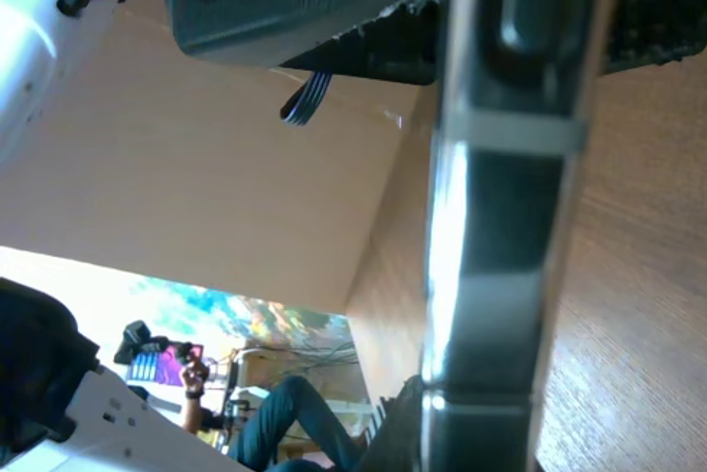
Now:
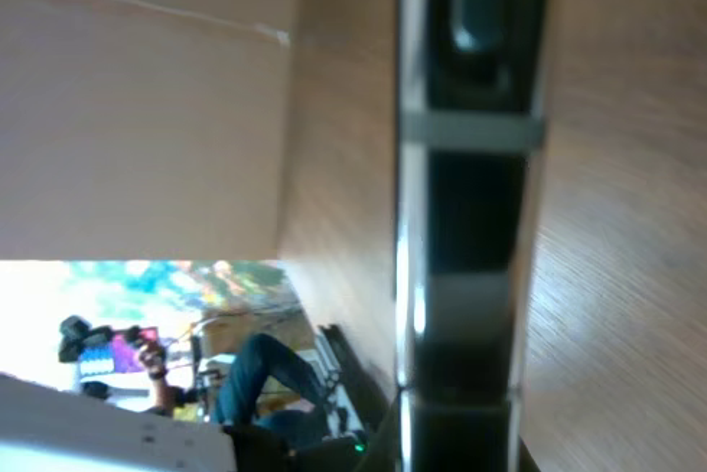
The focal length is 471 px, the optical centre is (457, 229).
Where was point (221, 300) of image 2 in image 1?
[266, 333]
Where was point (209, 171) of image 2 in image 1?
[306, 223]
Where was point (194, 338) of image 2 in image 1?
[233, 364]
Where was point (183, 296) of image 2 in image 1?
[233, 321]
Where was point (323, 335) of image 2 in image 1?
[381, 405]
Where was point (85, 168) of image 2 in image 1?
[206, 203]
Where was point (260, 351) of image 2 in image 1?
[293, 392]
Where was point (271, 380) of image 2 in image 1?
[296, 424]
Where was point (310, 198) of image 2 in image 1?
[393, 270]
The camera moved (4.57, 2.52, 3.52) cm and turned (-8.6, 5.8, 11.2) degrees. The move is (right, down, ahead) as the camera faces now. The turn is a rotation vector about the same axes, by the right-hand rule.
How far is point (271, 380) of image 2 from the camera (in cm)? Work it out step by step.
Match in image 1: (296, 424)
Lens distortion: small
Corrected for the turn = (296, 424) rotated by (8.6, -5.8, -11.2) degrees = (286, 382)
Shift in x = 286 − 271 = 15 px
Pixels from centre = 286 − 457 = -171 px
Depth = (focal length × move right − pixels from centre × move ahead) / shift = (471 × 4.57 − (-171) × 3.52) / 15 = (2152.47 − (-601.92)) / 15 = 2754.39 / 15 = 183.6 cm
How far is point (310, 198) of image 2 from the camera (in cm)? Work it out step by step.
Match in image 1: (393, 270)
Lens distortion: small
Corrected for the turn = (393, 270) rotated by (8.6, -5.8, -11.2) degrees = (347, 216)
Shift in x = 347 − 310 = 37 px
Pixels from centre = 347 − 457 = -110 px
Depth = (focal length × move right − pixels from centre × move ahead) / shift = (471 × 4.57 − (-110) × 3.52) / 37 = (2152.47 − (-387.2)) / 37 = 2539.67 / 37 = 68.6 cm
